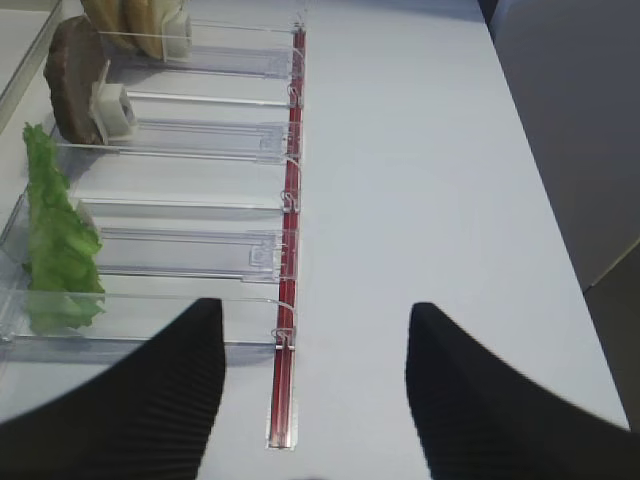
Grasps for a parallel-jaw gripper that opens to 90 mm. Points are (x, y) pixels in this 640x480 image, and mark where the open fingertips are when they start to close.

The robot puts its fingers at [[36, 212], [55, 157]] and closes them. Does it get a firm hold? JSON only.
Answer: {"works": false, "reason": "too_narrow"}

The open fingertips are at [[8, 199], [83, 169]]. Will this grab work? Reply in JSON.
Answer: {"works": true}

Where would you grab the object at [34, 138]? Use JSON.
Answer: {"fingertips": [[11, 226], [99, 193]]}

